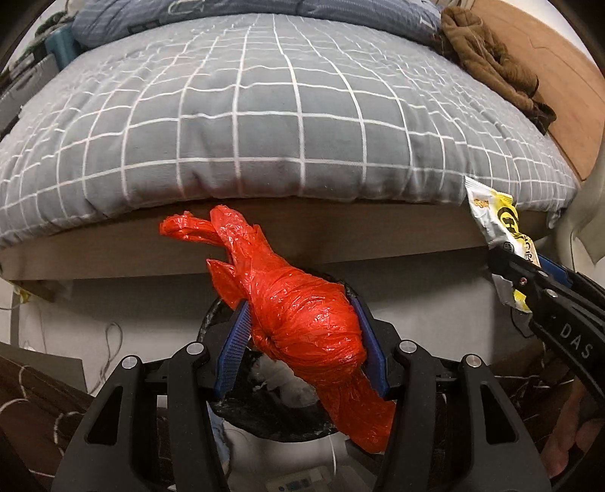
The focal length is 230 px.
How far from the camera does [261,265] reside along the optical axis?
11.9cm

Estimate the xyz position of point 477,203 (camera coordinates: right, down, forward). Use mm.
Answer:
(120, -31, 123)

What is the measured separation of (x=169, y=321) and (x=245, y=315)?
0.572m

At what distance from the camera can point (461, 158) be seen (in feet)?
0.618

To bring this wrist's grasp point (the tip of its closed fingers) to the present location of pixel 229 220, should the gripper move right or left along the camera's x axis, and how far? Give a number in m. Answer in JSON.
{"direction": "left", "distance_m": 0.044}

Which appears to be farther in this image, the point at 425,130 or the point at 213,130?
the point at 425,130

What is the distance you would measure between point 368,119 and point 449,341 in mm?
731

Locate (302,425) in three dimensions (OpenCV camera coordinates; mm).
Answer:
(3, 265, 276)

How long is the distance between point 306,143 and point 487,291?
94.0 cm

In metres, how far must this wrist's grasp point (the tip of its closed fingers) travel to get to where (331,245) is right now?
0.212

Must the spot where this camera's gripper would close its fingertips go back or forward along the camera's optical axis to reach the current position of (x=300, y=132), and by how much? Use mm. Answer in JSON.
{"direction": "forward", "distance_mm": 27}

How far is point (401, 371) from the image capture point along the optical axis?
0.065m

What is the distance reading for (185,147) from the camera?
146 millimetres

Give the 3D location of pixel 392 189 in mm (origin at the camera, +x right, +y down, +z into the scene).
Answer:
(84, -54, 196)

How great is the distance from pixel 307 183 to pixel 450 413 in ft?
0.556

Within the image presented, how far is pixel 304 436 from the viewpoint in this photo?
257 mm

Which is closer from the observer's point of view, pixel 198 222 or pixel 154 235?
pixel 198 222

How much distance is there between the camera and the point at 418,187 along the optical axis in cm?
19.8

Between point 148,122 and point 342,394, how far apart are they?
0.737 feet

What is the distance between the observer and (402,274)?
0.678m

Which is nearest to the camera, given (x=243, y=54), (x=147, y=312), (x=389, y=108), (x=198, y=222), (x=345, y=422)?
(x=345, y=422)

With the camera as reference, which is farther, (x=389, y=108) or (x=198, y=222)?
(x=389, y=108)

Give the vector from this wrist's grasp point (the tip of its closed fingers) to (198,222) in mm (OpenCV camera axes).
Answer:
(-64, -51, 6)

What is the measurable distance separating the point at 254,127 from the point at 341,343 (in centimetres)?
15.0

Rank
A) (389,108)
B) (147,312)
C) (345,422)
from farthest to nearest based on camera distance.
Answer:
1. (147,312)
2. (389,108)
3. (345,422)

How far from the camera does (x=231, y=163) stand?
0.512 feet

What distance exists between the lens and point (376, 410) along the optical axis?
3.46 inches
